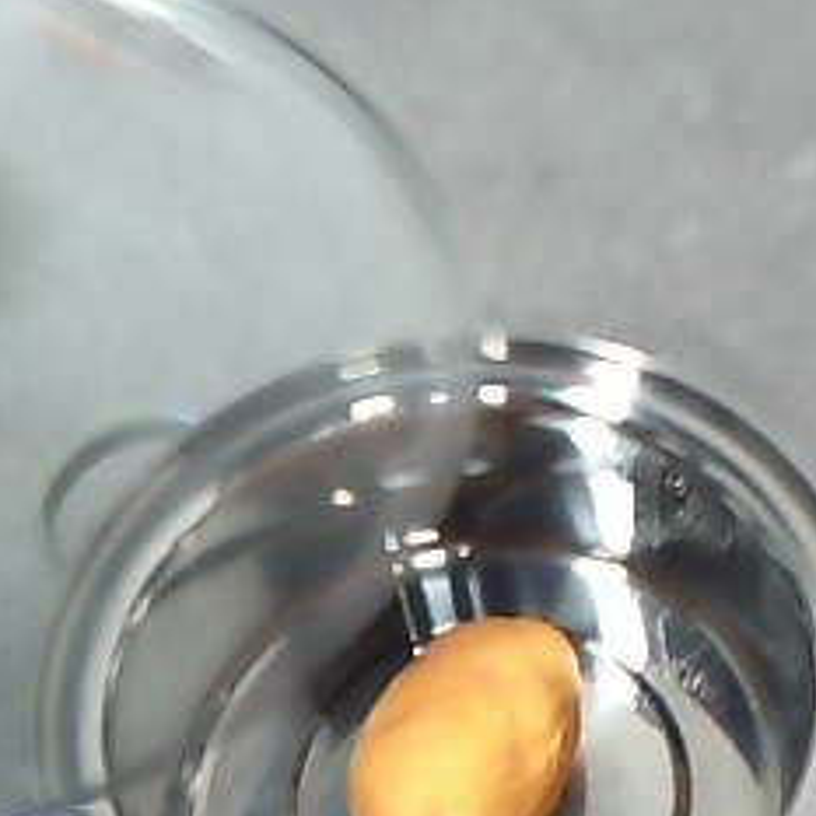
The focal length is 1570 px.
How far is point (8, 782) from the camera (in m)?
0.57
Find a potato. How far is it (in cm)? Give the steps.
Position in the image: (464, 761)
Edges: (372, 707), (559, 804)
Apparent size = sqrt((559 - 372)^2 + (804 - 707)^2) = 211 px
Actual size: about 6.3 cm
Depth = focal length * actual size / apparent size = 1570 * 6.3 / 211 = 46.9 cm
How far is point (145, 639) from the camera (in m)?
0.48
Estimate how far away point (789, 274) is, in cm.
70.5
